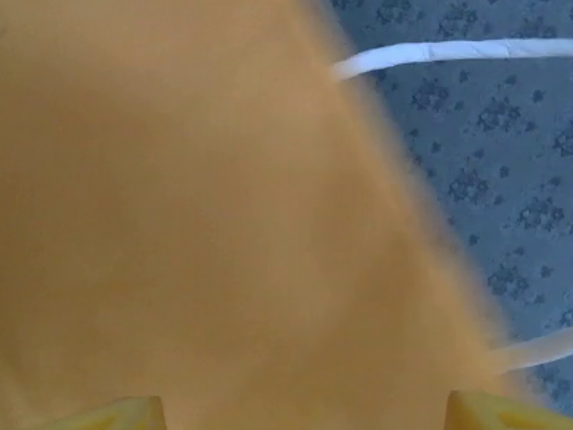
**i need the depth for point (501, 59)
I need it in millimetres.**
Somewhere near 604 millimetres.

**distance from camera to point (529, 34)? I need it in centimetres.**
It's 58.1 centimetres away.

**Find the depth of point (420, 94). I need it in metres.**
0.677 metres or so.

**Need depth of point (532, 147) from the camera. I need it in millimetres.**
That's 596 millimetres.

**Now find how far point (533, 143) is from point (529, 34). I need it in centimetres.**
Just about 11.1 centimetres.

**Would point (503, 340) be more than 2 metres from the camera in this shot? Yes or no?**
no

